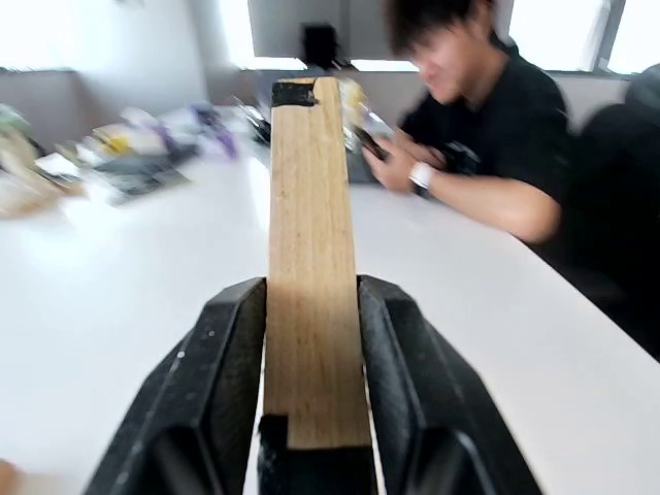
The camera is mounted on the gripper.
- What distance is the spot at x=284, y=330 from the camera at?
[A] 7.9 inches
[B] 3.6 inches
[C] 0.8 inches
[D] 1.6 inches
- [B]
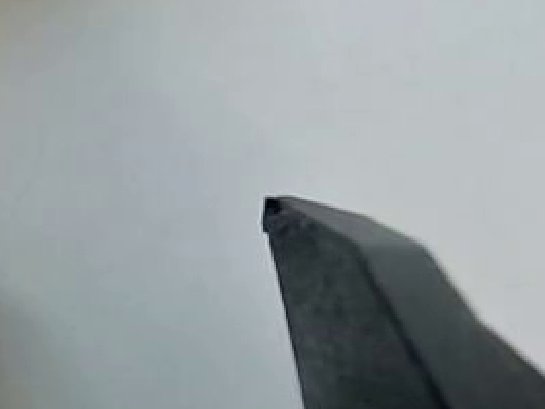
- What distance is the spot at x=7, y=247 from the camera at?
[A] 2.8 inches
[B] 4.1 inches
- [B]
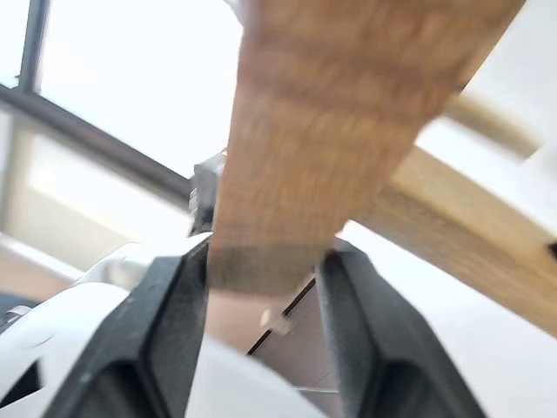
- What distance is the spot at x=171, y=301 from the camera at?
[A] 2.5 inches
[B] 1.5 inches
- [A]
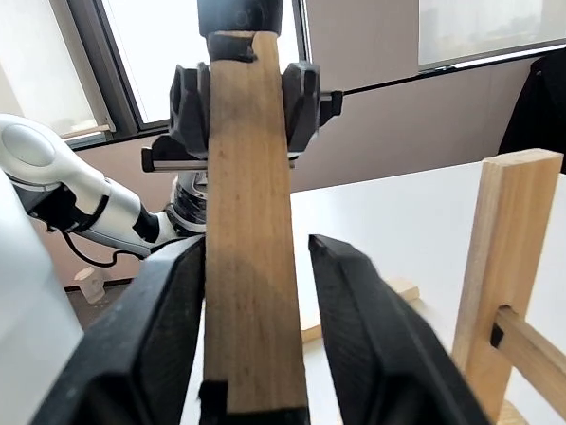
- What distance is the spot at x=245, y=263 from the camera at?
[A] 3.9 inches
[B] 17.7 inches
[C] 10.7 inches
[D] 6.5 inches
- [A]
